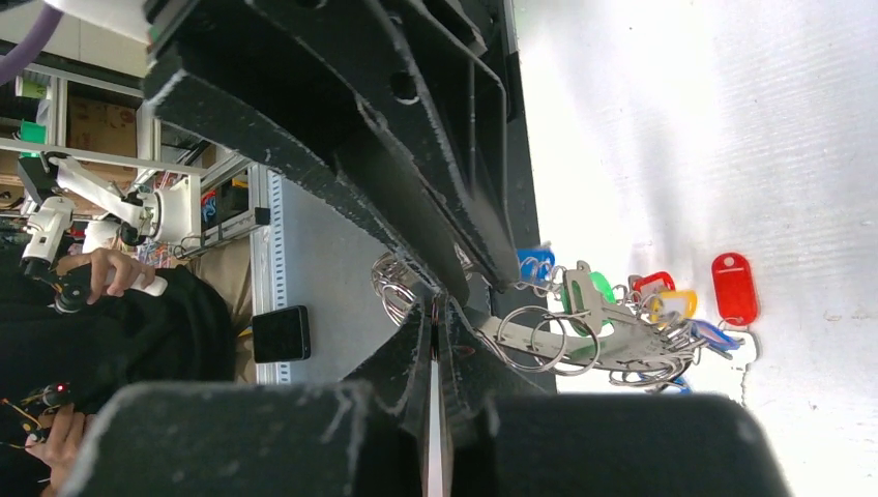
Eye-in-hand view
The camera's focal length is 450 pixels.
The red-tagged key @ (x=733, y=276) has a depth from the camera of 30 centimeters.
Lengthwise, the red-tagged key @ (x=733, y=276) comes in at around 5 centimeters.
